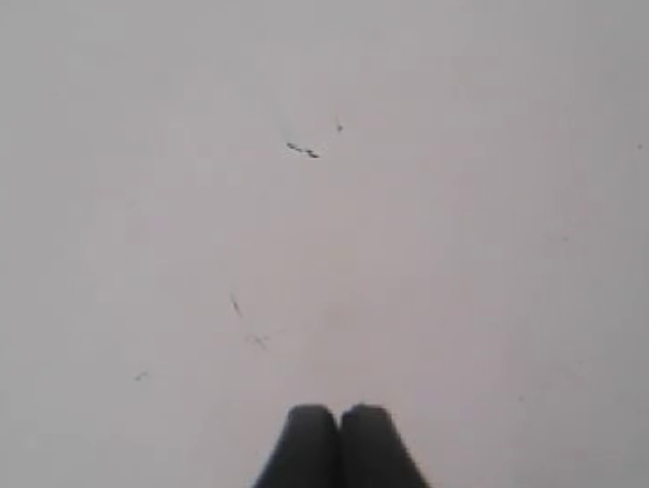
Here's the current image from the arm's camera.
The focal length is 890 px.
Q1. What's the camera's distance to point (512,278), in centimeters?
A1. 26.9 cm.

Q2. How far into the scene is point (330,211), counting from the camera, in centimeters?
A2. 29.5 cm.

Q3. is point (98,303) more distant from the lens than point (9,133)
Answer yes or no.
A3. No.

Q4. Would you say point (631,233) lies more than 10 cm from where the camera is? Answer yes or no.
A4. Yes.

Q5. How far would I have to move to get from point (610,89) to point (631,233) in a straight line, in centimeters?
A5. 6.7 cm.

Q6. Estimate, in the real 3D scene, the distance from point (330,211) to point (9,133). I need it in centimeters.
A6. 13.4 cm.

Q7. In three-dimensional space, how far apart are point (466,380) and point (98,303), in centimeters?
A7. 11.7 cm.

